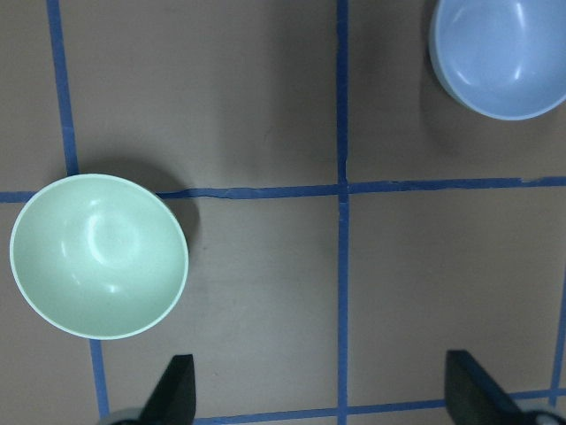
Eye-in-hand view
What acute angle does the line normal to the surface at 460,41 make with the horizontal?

about 84°

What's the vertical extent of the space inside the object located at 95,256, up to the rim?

about 4.6 cm

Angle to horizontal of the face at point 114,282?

about 24°

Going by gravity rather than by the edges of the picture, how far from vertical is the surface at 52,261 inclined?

about 28°

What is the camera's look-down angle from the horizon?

about 77°

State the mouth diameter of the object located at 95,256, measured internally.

about 12.8 cm

